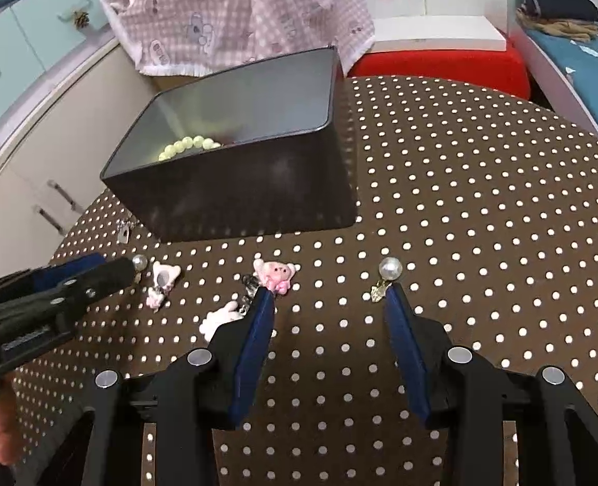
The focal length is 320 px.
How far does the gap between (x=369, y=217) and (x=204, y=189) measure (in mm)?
92

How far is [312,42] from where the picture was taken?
73.6 cm

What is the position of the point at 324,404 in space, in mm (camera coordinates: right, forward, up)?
(10, 130, -72)

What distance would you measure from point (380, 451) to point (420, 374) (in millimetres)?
68

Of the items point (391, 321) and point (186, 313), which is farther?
point (186, 313)

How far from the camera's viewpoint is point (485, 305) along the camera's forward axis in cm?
13.1

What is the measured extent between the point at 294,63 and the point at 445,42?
106.5 cm

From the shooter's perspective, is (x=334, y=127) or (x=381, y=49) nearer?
(x=334, y=127)

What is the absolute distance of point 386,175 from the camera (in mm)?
192

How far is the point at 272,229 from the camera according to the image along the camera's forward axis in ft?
0.616

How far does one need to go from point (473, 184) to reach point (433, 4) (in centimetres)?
137.2

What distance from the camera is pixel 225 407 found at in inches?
2.65

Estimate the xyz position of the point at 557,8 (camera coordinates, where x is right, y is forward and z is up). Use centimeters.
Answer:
(91.6, 62.3, 83.2)

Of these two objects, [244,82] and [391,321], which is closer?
[391,321]

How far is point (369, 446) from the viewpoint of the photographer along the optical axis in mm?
114

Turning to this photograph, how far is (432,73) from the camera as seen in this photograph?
976mm

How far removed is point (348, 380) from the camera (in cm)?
13.4

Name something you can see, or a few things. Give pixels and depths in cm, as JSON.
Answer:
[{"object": "pink bear charm", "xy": [275, 273], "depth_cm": 16.1}]
